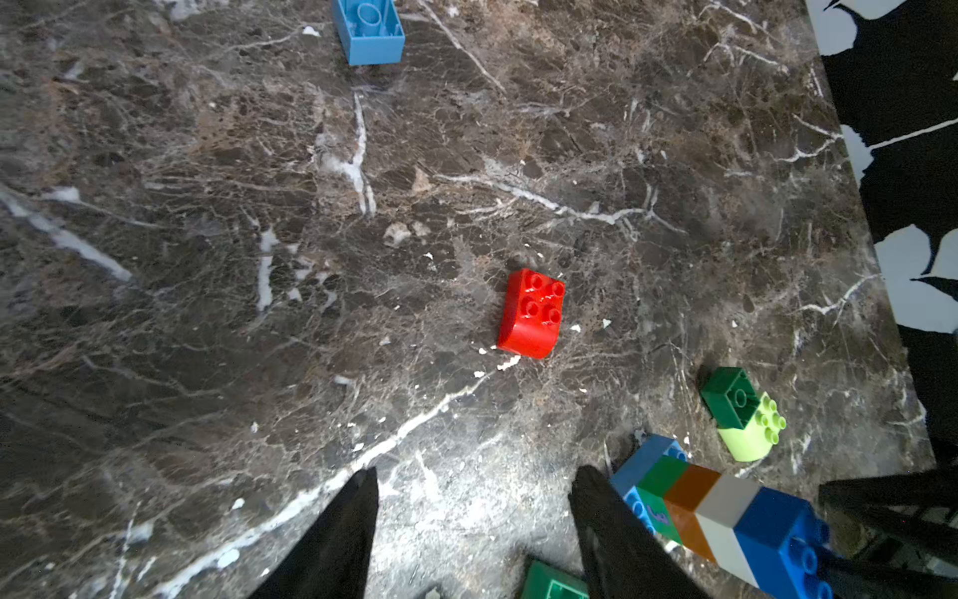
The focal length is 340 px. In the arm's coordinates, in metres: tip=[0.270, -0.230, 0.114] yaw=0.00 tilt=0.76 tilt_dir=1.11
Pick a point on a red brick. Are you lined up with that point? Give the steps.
Red brick: pixel (531, 313)
Where the gripper would land if lowered straight down: (401, 424)
Offset right in the picture ≈ 0.072 m
Offset up in the picture ≈ 0.058 m
Picture right, in the arm's axes = (cos(yaw), sin(yaw)) = (cos(0.00), sin(0.00)) = (1.000, 0.000)
Picture up, in the arm's axes = (-sin(yaw), cos(yaw)) = (0.000, 1.000)
Move = offset right × picture right + offset up × picture up = 0.072 × (1.000, 0.000) + 0.058 × (0.000, 1.000) = (0.072, 0.058) m
New position = tip + move = (0.270, -0.230) + (0.072, 0.058) = (0.342, -0.172) m
Distance to move = √(0.072² + 0.058²) = 0.092 m
Lined up (within 0.02 m)? 0.092 ≥ 0.02, so no
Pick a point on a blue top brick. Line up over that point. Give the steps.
Blue top brick: pixel (779, 524)
Where the gripper would land if lowered straight down: (401, 424)
Offset right in the picture ≈ 0.158 m
Offset up in the picture ≈ -0.039 m
Picture right, in the arm's axes = (cos(yaw), sin(yaw)) = (cos(0.00), sin(0.00)) = (1.000, 0.000)
Picture up, in the arm's axes = (-sin(yaw), cos(yaw)) = (0.000, 1.000)
Move = offset right × picture right + offset up × picture up = 0.158 × (1.000, 0.000) + (-0.039) × (0.000, 1.000) = (0.158, -0.039) m
New position = tip + move = (0.270, -0.230) + (0.158, -0.039) = (0.428, -0.269) m
Distance to move = √(0.158² + (-0.039)²) = 0.163 m
Lined up before the move (within 0.02 m)? 0.163 ≥ 0.02, so no
